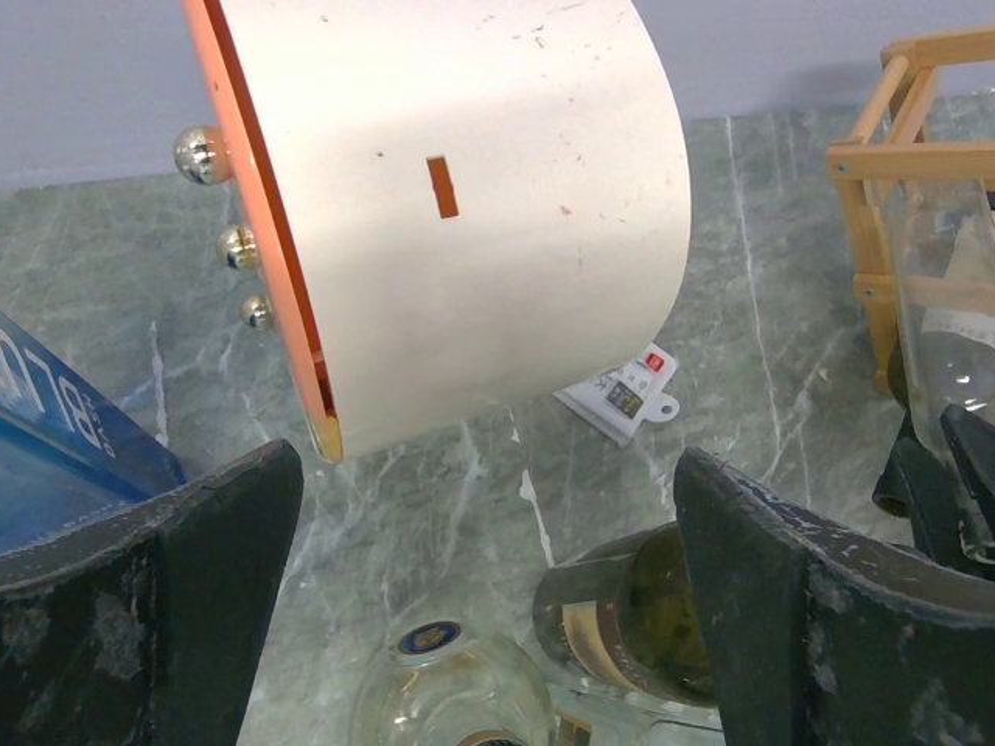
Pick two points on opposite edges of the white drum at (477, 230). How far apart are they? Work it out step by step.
Actual size ≈ 22.0 cm
Opposite edges: (227, 230), (687, 230)
Size in the image = 687 - 227 = 460 px
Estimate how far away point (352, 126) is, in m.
0.23
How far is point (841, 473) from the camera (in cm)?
50.7
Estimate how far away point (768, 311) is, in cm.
54.4
